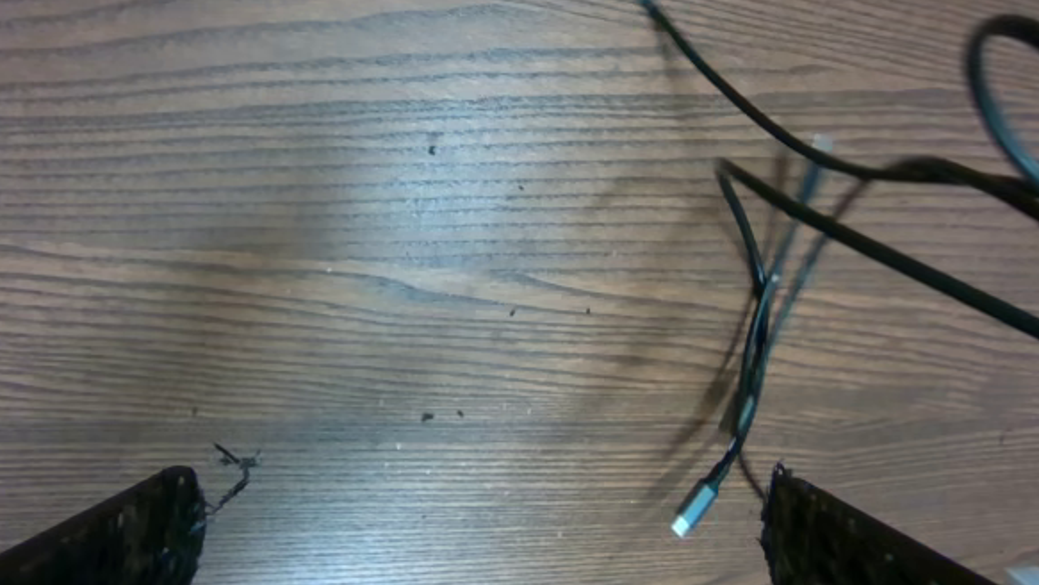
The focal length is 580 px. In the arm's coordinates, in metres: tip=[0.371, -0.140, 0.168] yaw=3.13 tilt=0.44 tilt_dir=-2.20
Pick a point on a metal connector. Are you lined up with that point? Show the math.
Metal connector: pixel (701, 498)
Going straight down, the gripper lands at: (388, 334)
Error right in the picture: about 0.168 m
Error up in the picture: about -0.098 m
Picture right, in the arm's axes = (cos(yaw), sin(yaw)) = (cos(3.13), sin(3.13)) = (-1.000, 0.012)
Picture up, in the arm's axes = (-sin(yaw), cos(yaw)) = (-0.012, -1.000)
Move = error right * picture right + error up * picture up = 0.168 * (-1.000, 0.012) + (-0.098) * (-0.012, -1.000) = (-0.167, 0.100) m
Goal = tip + move = (0.371, -0.140) + (-0.167, 0.100) = (0.204, -0.040) m
Length of the move = sqrt((-0.167)^2 + 0.100^2) = 0.195 m
Lined up (within 0.02 m)? 0.195 >= 0.02, so no
